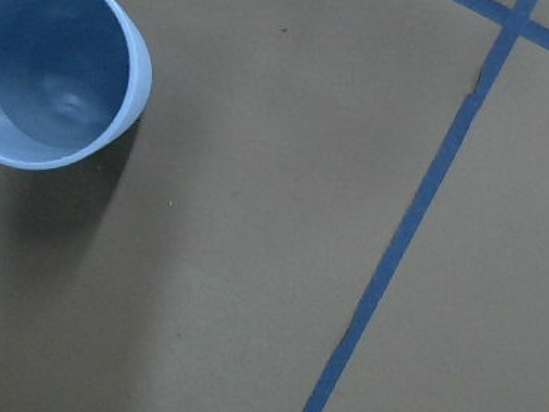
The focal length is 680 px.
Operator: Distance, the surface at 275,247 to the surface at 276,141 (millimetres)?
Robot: Approx. 59 mm.
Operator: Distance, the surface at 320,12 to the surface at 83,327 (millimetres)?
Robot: Approx. 215 mm.
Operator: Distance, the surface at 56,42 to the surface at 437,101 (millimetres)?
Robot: Approx. 203 mm.
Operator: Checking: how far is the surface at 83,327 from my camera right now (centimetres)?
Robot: Approx. 38.1 cm.
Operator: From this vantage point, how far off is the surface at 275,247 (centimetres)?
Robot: Approx. 37.7 cm.
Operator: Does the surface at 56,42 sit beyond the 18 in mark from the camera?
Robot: No.
